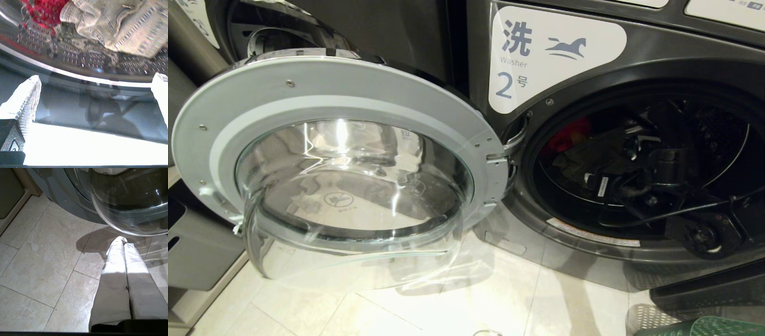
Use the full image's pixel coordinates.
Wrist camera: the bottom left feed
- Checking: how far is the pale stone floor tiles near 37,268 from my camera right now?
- about 33.7 in
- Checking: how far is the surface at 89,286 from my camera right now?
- about 30.4 in
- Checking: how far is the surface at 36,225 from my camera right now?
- about 38.2 in
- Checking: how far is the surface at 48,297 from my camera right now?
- about 30.8 in
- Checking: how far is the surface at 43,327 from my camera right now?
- about 28.7 in
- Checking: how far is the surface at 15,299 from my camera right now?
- about 31.7 in
